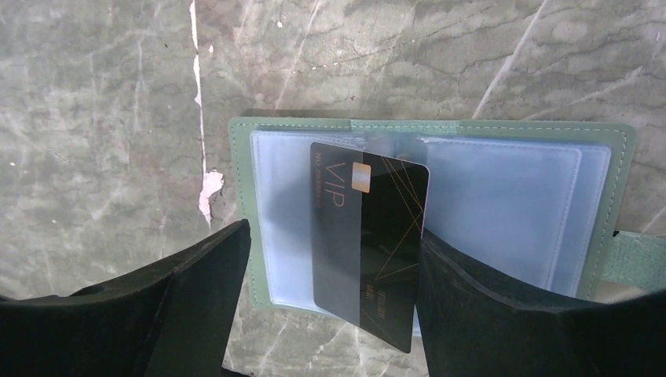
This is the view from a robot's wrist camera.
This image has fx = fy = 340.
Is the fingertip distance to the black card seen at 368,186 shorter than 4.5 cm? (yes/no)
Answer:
Yes.
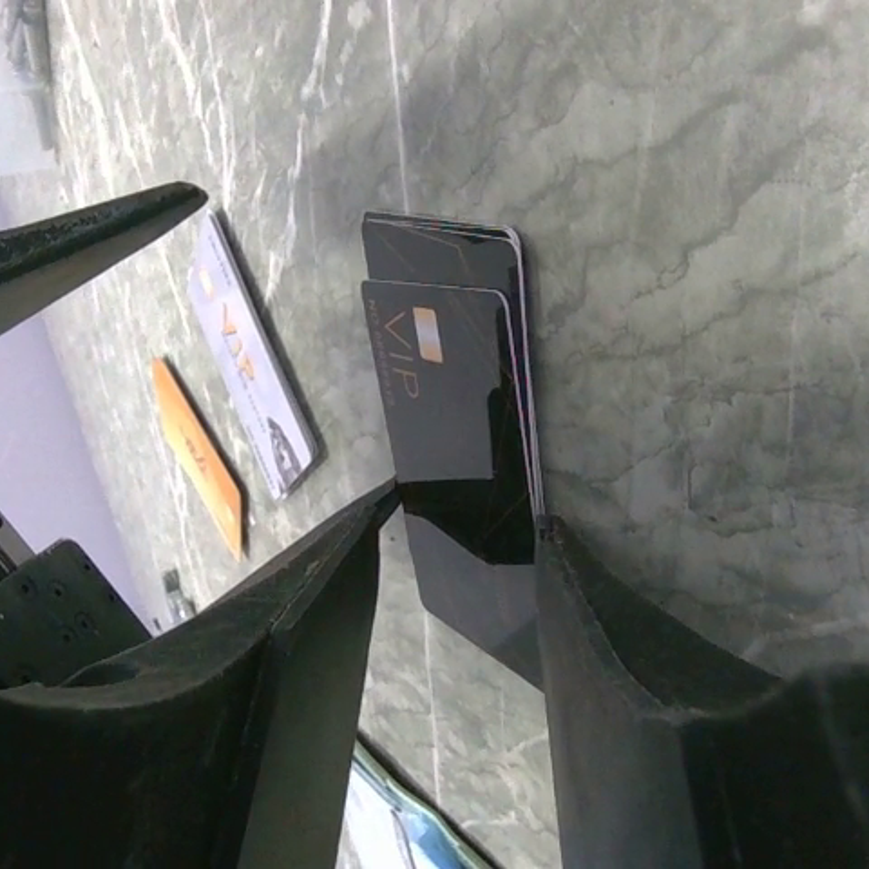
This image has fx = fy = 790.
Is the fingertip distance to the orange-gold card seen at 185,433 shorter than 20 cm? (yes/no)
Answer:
No.
